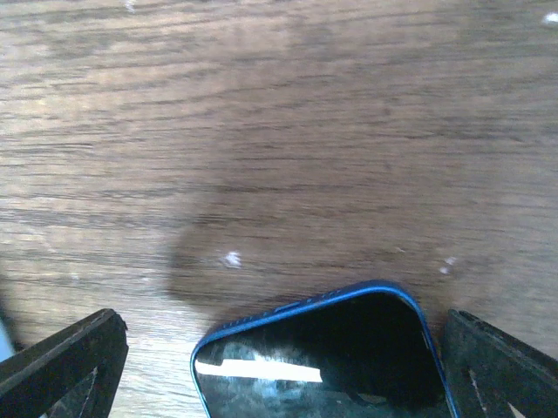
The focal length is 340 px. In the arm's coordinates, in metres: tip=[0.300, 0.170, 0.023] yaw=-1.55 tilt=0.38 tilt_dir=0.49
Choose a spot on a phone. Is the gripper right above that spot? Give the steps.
Phone: at (347, 352)
Going straight down, the gripper lands at: (285, 323)
Error right in the image ≈ 0.019 m
Error up in the image ≈ -0.007 m
Image right, in the arm's axes = (cos(yaw), sin(yaw)) = (cos(-1.55), sin(-1.55)) = (0.021, -1.000)
Image up, in the arm's axes = (-sin(yaw), cos(yaw)) = (1.000, 0.021)
Move = error right * image right + error up * image up = 0.019 * (0.021, -1.000) + (-0.007) * (1.000, 0.021) = (-0.007, -0.019) m
New position = tip + move = (0.300, 0.170) + (-0.007, -0.019) = (0.293, 0.151) m
Distance to move = sqrt((-0.007)^2 + (-0.019)^2) = 0.02025 m
Lined up (within 0.02 m)? 0.02025 >= 0.02, so no
